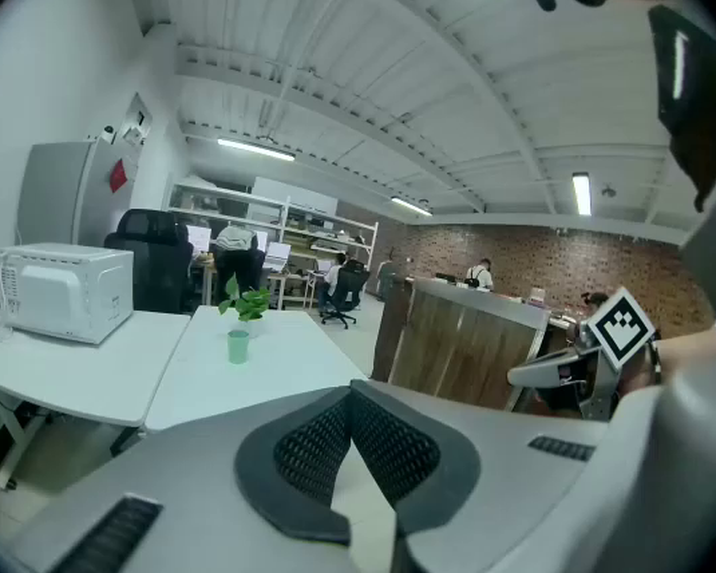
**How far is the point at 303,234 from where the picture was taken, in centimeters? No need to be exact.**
That's 356 centimeters.

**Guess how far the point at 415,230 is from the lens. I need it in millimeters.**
Estimated at 5541 millimeters.

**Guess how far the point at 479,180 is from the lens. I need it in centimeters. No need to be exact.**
About 293 centimeters from the camera.

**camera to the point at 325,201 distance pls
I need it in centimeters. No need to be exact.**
Depth: 575 centimeters.

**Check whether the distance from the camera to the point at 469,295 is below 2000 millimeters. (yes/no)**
yes

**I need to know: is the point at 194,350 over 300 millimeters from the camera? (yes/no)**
yes

